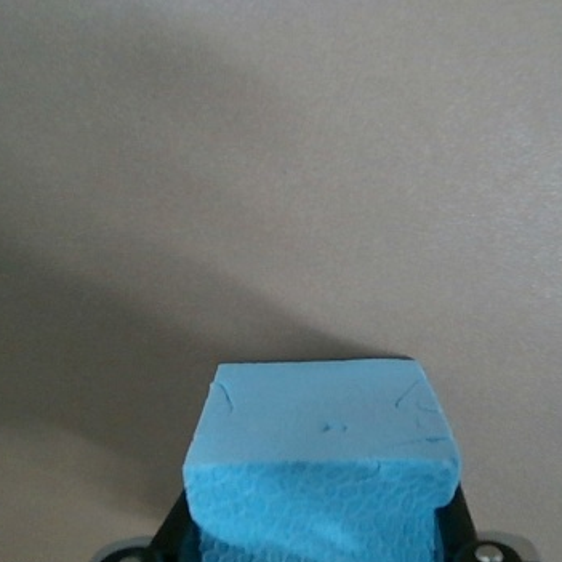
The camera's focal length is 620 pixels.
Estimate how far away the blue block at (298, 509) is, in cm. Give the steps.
Real size ≈ 5.2 cm
Endpoints: (191, 509), (434, 509)
Apparent size = 434 - 191 = 243 px
Distance = focal length * real size / apparent size = 620 * 5.2 / 243 = 13.3 cm
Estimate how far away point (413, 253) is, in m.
0.176
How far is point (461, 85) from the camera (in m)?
0.167
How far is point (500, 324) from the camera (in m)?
0.183
